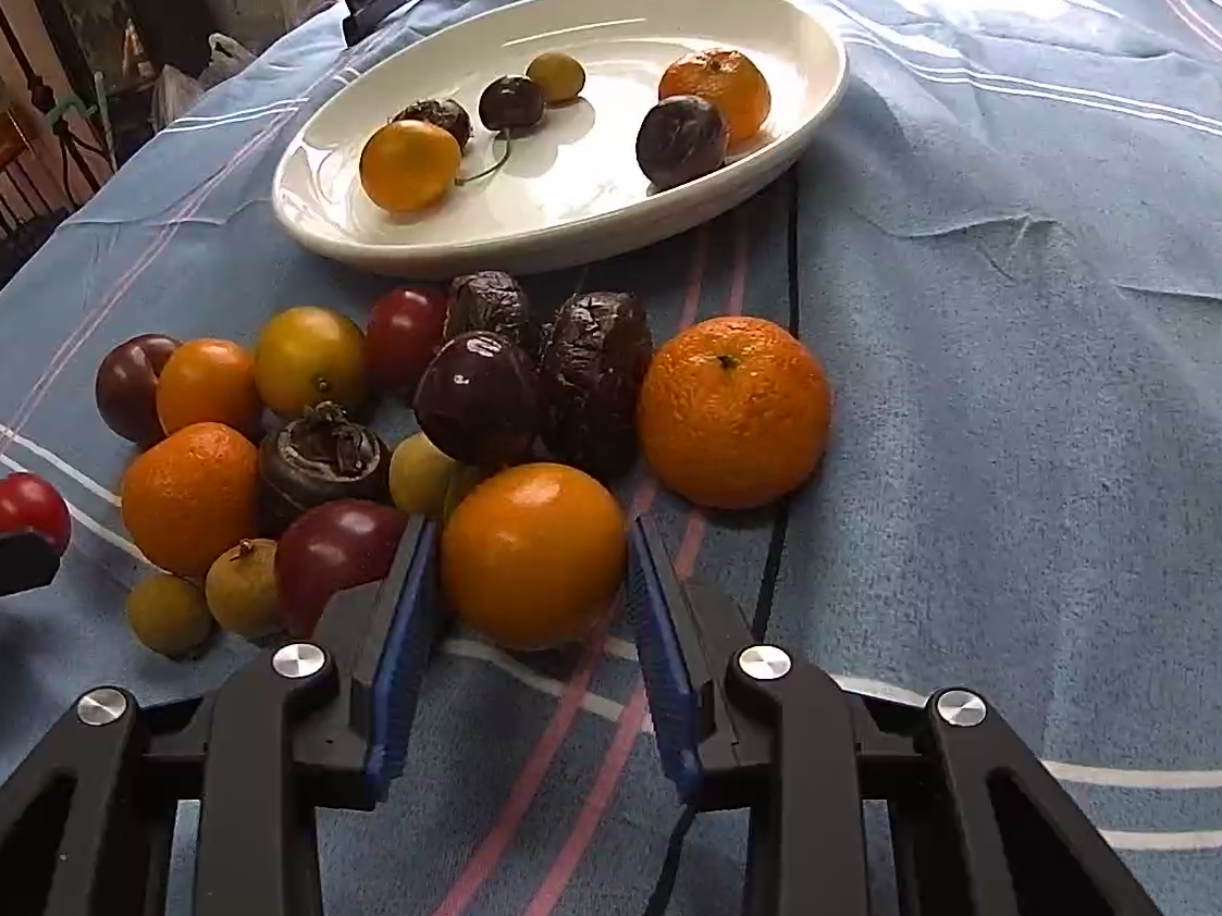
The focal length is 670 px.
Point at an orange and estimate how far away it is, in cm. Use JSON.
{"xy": [532, 555], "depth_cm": 11.2}
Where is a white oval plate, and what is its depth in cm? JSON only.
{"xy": [311, 193], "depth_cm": 28.2}
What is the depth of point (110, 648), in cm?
15.9
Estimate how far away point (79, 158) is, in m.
1.815
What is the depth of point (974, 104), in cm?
23.8
